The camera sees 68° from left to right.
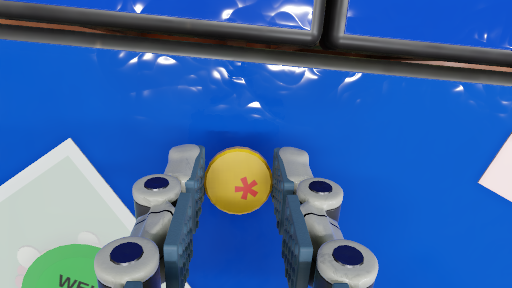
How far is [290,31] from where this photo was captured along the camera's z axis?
0.661 ft

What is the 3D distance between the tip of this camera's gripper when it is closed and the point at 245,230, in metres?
0.09

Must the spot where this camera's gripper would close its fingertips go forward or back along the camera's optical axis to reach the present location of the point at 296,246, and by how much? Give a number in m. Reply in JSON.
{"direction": "back", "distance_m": 0.039}

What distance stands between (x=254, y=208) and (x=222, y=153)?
1.04 inches

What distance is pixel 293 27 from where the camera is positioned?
200mm

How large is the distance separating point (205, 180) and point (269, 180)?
0.084ft

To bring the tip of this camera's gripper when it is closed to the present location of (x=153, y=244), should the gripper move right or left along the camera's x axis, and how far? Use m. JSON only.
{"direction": "left", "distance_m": 0.019}

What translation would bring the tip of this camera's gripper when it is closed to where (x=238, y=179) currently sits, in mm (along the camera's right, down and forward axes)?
(-1, -4, 14)

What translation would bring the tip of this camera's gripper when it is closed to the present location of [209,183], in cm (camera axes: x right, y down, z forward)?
(-1.2, -0.3, 1.4)

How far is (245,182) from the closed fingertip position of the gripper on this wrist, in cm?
1.5

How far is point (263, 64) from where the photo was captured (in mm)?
203

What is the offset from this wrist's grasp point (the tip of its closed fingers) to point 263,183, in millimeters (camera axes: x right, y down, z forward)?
(9, -3, 15)

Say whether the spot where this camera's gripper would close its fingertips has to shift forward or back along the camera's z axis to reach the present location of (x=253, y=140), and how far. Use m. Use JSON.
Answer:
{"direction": "forward", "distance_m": 0.073}

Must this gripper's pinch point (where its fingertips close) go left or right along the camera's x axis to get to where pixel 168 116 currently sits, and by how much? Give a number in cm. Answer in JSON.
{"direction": "left", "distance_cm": 4.1}

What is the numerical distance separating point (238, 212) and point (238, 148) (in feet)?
0.09

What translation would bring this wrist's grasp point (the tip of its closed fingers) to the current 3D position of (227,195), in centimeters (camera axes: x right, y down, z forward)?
(-0.5, 0.2, 1.5)

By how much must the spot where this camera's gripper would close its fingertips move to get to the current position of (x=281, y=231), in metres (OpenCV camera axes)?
(0.015, 0.012, -0.004)

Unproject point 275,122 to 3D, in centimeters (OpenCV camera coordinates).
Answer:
(1.1, -1.2, 21.0)

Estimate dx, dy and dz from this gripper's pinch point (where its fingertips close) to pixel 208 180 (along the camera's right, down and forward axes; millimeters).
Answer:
(-13, -4, 14)

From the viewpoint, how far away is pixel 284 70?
205 millimetres
